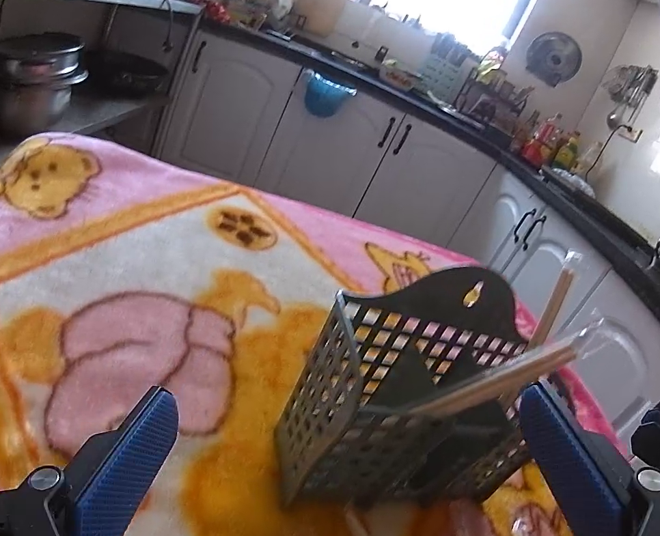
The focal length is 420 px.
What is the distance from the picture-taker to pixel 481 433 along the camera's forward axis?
225 millimetres

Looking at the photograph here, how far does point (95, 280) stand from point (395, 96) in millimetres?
1340

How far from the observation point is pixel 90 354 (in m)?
0.262

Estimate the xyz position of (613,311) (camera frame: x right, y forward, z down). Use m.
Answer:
(0.614, 0.761, 0.091)

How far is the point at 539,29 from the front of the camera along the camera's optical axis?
170.2 cm

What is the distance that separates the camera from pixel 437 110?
5.108 feet

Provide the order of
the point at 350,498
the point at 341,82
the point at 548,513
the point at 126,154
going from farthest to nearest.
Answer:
the point at 341,82 > the point at 126,154 > the point at 548,513 > the point at 350,498

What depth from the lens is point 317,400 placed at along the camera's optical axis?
0.229 m

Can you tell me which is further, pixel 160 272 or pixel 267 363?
pixel 160 272

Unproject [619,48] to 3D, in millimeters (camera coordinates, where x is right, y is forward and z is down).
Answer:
(1562, 1663, -1218)

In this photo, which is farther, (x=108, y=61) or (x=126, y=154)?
(x=108, y=61)

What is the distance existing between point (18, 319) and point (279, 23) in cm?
171.7

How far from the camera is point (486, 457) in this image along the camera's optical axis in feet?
0.809

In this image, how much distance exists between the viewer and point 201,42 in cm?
132.7

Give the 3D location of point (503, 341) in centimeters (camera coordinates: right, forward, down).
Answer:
(12.7, 28.8, 5.4)

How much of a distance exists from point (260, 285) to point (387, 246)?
0.278m

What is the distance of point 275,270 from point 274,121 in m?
1.167

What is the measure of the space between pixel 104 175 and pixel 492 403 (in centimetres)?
48.7

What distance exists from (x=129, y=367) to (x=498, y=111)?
77.67 inches

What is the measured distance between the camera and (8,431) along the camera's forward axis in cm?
18.4

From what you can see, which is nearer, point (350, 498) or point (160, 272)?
point (350, 498)

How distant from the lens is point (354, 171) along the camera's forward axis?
1.567 meters

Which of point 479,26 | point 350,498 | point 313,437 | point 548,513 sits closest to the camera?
point 313,437
